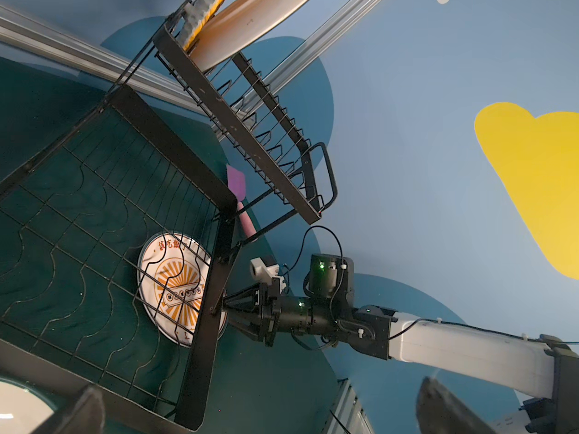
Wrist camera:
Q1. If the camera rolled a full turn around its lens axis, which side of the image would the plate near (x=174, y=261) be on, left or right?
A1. Left

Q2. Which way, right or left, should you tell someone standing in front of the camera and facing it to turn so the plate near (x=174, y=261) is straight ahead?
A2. Right

